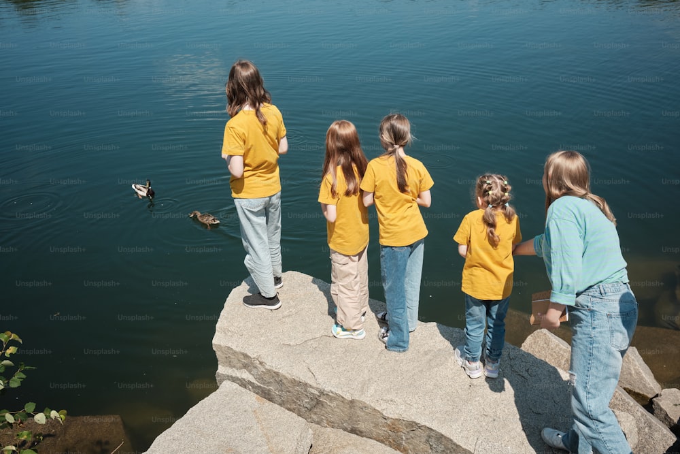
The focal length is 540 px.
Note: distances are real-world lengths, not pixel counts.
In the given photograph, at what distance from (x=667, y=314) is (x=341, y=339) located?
488 cm

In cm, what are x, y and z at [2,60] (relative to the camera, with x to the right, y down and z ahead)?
(-1053, -517, 1691)

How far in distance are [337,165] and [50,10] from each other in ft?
80.2

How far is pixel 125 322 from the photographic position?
7.10 metres

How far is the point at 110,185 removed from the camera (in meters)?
10.2

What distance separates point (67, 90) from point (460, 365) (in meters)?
13.8

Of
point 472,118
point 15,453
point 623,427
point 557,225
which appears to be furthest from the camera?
point 472,118

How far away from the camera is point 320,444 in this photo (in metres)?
4.61

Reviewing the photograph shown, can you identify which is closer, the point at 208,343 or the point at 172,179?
the point at 208,343

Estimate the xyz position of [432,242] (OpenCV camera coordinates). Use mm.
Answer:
(1411, 238, 8242)

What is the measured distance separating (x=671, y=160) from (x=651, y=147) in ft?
1.83

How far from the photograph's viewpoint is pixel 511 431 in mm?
3982

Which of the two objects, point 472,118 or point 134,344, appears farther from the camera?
point 472,118

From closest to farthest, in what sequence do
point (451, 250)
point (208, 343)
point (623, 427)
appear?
1. point (623, 427)
2. point (208, 343)
3. point (451, 250)

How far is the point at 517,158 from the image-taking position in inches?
412

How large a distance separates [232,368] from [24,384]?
9.61 feet

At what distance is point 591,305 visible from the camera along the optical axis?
3.27 meters

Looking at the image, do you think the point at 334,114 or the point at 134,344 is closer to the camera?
the point at 134,344

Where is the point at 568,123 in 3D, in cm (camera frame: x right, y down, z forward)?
(499, -225, 1182)

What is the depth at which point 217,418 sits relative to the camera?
4.64 metres

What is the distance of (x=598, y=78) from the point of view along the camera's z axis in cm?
1395

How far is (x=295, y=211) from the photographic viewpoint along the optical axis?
9.05 metres

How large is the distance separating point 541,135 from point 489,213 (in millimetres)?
8277
